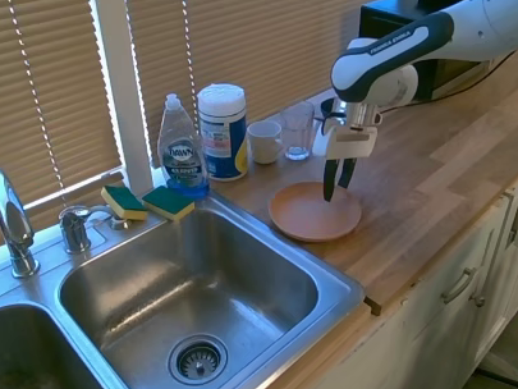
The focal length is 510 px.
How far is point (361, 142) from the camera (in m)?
1.124
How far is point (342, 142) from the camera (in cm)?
106.4
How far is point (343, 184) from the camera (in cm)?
114.8
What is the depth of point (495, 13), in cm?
76.7
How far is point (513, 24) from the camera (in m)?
0.758
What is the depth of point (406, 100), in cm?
99.3
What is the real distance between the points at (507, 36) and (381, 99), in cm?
25.1
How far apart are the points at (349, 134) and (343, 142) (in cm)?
2.8
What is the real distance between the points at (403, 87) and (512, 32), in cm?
23.6
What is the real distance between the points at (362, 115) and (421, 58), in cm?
23.3
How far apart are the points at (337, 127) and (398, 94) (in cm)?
13.9
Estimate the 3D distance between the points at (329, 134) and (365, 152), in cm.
16.1
